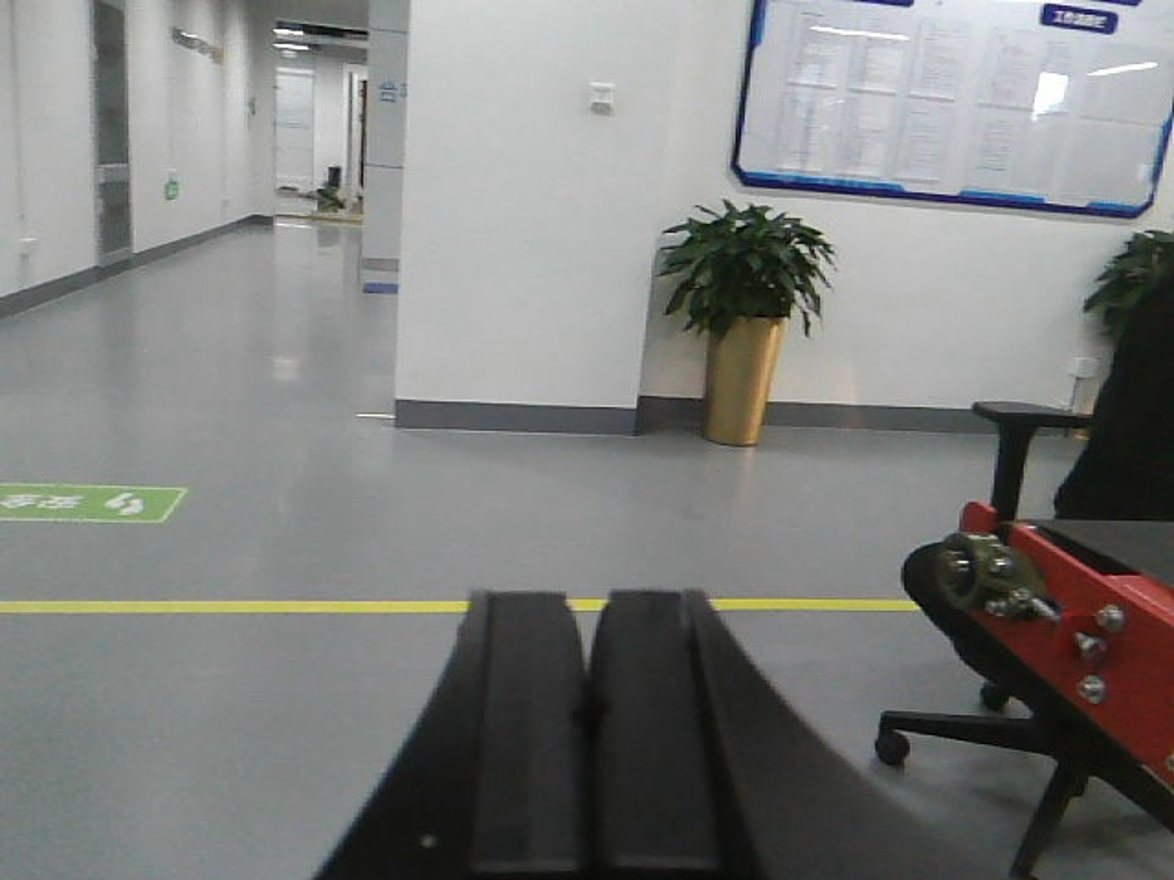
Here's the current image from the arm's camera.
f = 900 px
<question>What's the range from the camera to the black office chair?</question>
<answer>Its depth is about 151.9 centimetres.</answer>
